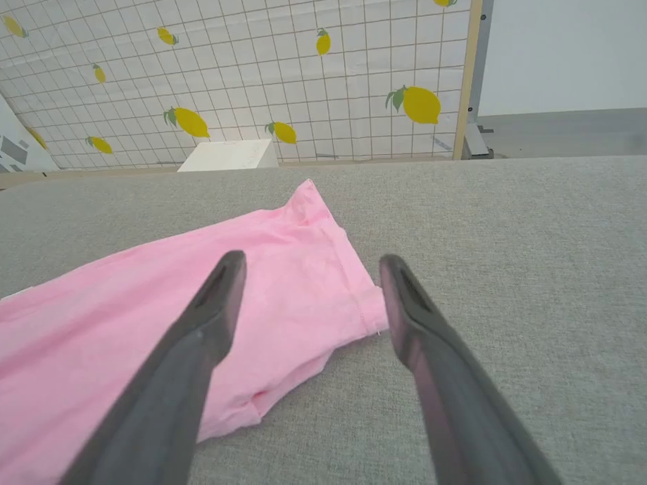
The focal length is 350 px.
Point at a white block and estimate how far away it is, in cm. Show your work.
Location: (242, 155)
Opposite edges: (187, 157), (275, 153)
Span in the image = sqrt((275 - 187)^2 + (157 - 153)^2) = 88 px
Physical span ≈ 23.8 cm
Depth = focal length * physical span / span in the image = 350 * 23.8 / 88 = 94.7 cm
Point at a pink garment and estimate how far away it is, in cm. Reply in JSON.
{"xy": [8, 378], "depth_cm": 21.4}
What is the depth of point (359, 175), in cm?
35.5
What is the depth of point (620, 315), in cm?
19.3
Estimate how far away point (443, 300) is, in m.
0.221
